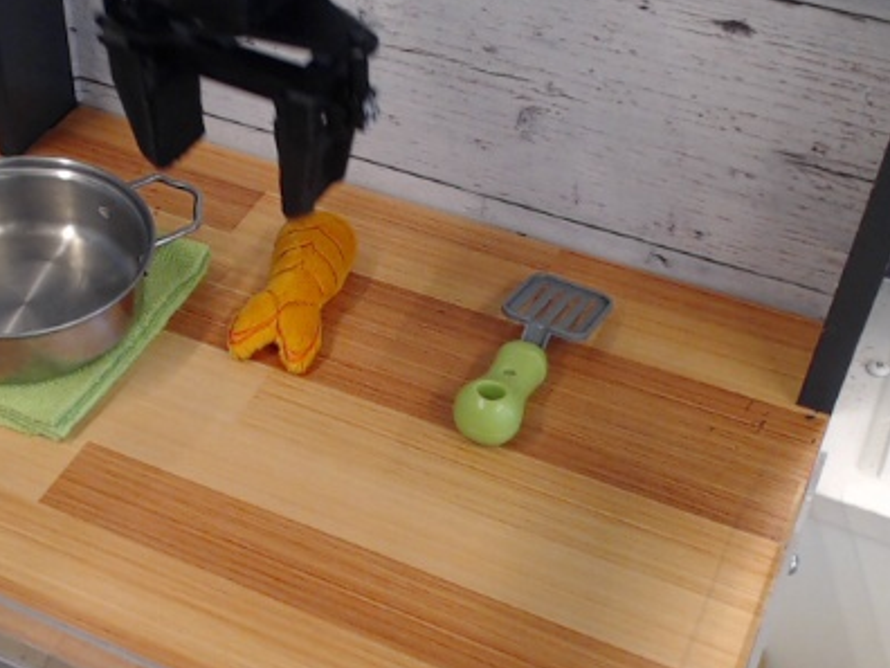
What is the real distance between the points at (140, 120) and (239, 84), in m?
0.042
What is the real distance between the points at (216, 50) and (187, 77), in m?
0.034
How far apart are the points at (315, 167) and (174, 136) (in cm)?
6.7
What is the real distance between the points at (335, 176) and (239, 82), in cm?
4.6
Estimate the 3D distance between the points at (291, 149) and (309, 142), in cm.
0.8
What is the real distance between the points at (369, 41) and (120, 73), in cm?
9.1
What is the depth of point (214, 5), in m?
0.403
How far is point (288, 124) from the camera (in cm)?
41.4
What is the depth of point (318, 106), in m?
0.406
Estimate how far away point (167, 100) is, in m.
0.455
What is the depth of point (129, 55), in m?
0.433
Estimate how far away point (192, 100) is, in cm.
46.7
